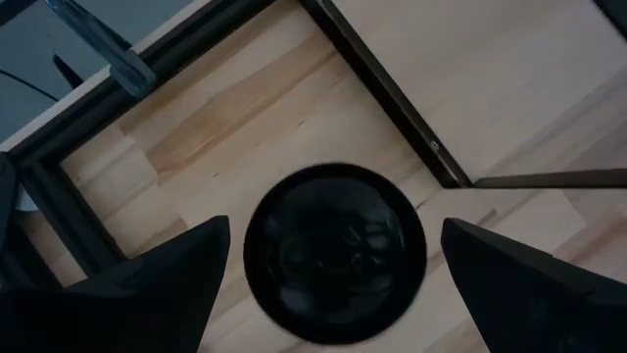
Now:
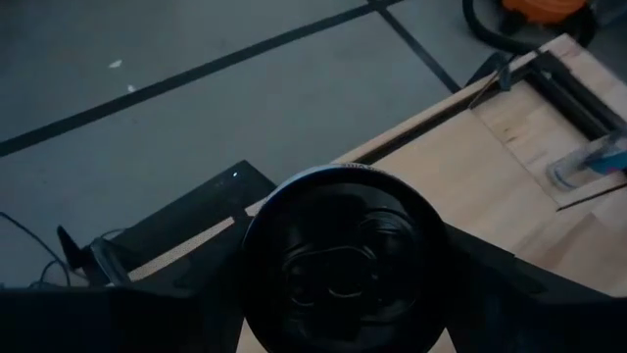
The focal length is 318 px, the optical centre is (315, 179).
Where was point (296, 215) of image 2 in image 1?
moved
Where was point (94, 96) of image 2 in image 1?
out of view
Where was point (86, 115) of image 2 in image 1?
out of view
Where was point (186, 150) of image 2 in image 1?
out of view
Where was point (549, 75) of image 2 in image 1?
out of view
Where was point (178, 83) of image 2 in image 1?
out of view
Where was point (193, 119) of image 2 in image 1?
out of view
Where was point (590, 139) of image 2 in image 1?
out of view
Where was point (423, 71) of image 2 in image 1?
out of view
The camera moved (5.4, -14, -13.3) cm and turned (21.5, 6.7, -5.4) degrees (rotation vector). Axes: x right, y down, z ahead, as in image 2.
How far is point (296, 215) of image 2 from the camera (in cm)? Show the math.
Match in image 1: it moved, so can't triangulate
Estimated depth ≈ 8.3 cm
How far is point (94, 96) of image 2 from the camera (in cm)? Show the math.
Match in image 1: out of view, so can't triangulate
Estimated depth ≈ 142.5 cm
